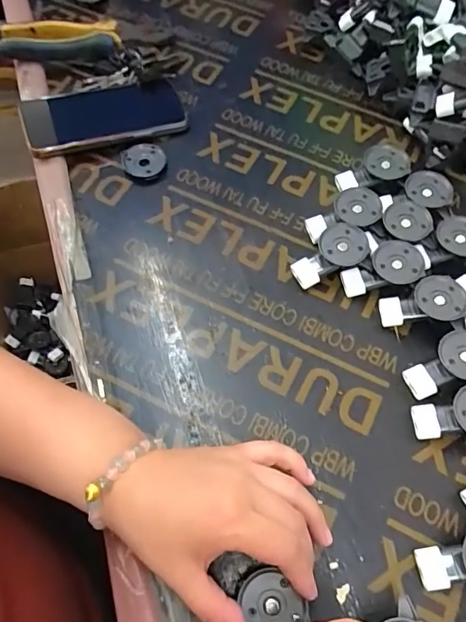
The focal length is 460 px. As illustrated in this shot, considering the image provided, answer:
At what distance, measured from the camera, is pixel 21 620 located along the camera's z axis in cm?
29.6

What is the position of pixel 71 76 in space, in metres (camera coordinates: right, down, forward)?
(-0.178, -0.257, 0.530)

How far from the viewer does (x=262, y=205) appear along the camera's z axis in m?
0.458

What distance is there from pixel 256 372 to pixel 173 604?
6.99 inches

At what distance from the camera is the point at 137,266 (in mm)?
422

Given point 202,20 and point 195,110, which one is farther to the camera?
point 202,20

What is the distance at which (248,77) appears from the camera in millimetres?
543

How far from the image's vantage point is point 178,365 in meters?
0.381

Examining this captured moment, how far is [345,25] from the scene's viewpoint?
558mm

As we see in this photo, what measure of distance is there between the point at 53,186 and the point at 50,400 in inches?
8.92

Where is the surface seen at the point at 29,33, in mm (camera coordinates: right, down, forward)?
(-223, -302, 530)

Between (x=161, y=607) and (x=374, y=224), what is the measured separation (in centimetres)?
34.9

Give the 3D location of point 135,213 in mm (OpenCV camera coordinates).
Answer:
(-93, -92, 451)

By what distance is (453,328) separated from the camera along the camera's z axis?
372 mm

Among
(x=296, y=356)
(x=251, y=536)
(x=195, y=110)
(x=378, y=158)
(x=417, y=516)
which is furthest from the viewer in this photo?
(x=195, y=110)

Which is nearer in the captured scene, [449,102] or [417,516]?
[417,516]

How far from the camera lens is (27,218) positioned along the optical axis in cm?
74.0

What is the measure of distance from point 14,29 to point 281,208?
1.173ft

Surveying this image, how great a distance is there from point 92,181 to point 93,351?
18.7 cm

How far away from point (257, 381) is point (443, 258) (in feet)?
0.666

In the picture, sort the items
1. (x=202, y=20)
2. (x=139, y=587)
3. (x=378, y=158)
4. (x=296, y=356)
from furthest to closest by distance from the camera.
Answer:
(x=202, y=20) → (x=378, y=158) → (x=296, y=356) → (x=139, y=587)

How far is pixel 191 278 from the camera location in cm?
42.3

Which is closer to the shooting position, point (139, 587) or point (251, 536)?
point (251, 536)
